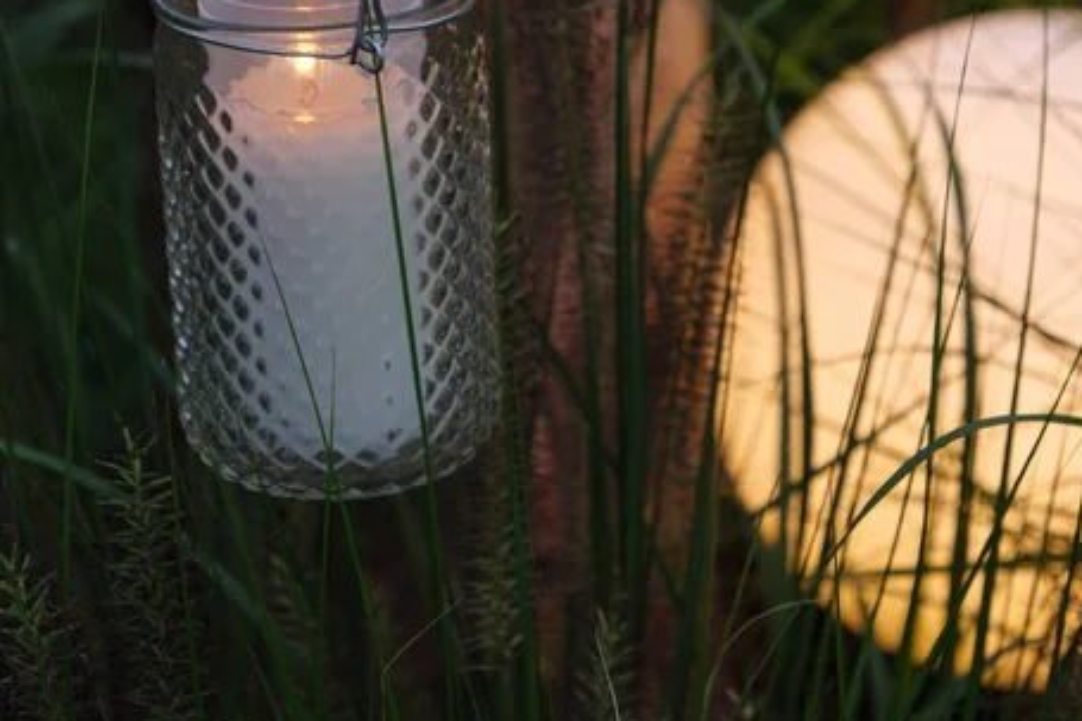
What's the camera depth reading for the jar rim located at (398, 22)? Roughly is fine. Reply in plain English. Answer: The depth at the jar rim located at (398, 22) is 716 millimeters.
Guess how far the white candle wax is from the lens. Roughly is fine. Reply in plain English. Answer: The white candle wax sits 726 millimeters from the camera.
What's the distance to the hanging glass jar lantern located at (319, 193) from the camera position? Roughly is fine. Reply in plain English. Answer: The hanging glass jar lantern located at (319, 193) sits 720 millimeters from the camera.
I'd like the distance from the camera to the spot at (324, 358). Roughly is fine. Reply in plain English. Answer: Looking through the camera, the spot at (324, 358) is about 737 millimeters away.
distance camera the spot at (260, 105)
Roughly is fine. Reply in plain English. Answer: Judging by eye, the spot at (260, 105) is 725 millimeters from the camera.
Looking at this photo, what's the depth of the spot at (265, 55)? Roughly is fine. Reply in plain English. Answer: Relative to the camera, the spot at (265, 55) sits at a depth of 723 millimeters.
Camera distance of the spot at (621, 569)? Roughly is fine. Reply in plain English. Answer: The image puts the spot at (621, 569) at a depth of 800 millimeters.
